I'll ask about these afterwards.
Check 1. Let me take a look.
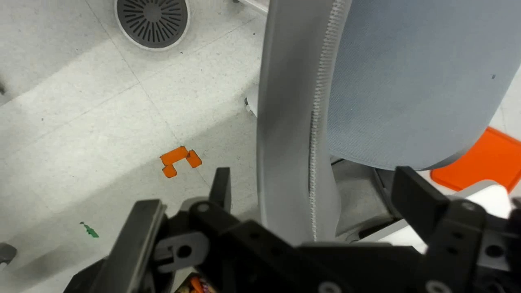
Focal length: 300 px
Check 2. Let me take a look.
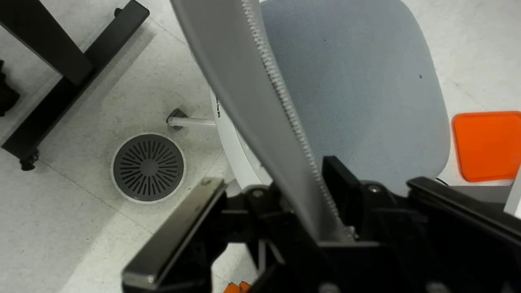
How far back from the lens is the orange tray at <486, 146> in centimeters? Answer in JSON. {"value_cm": 132.8}
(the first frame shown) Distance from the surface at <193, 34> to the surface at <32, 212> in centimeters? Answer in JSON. {"value_cm": 96.7}
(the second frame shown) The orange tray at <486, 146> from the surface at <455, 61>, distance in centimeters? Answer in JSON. {"value_cm": 41.3}
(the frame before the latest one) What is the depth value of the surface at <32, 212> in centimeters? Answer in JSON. {"value_cm": 120.8}
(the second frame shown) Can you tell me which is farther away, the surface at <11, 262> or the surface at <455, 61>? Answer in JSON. {"value": "surface at <455, 61>"}
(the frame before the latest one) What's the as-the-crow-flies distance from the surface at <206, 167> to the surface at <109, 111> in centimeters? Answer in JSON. {"value_cm": 41.5}
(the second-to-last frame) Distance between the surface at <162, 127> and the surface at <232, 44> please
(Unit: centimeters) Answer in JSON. {"value_cm": 40.4}
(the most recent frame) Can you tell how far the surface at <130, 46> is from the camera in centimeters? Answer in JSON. {"value_cm": 106.2}
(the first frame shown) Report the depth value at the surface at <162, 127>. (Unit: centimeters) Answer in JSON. {"value_cm": 113.7}
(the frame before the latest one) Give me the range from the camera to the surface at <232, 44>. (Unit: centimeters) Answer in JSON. {"value_cm": 105.7}
